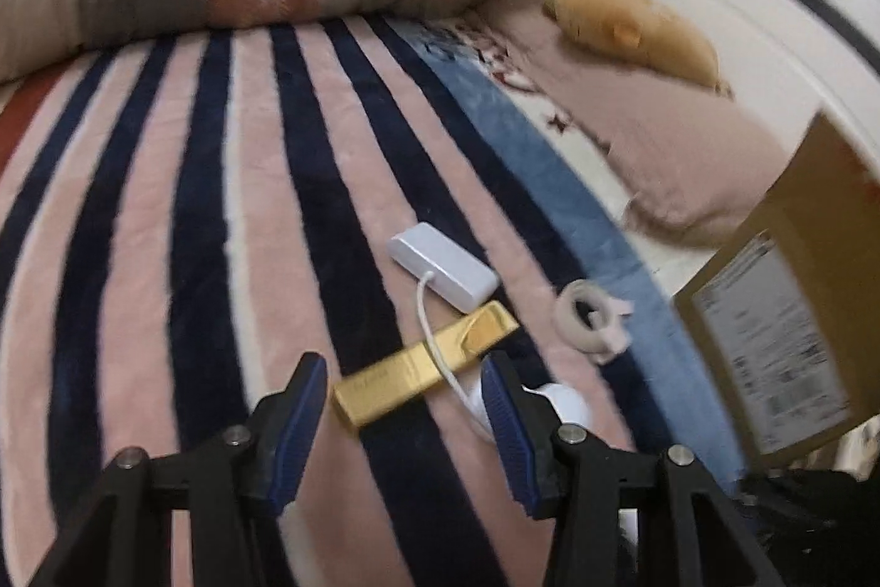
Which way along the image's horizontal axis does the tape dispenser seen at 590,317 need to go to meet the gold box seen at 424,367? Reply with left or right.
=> Left.
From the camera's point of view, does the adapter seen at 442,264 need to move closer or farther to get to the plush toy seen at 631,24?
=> Farther.
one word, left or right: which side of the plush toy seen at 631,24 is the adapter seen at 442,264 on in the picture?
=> Left.
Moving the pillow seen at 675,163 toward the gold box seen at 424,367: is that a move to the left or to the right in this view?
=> Left.
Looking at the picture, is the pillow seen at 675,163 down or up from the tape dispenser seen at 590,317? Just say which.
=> Up.
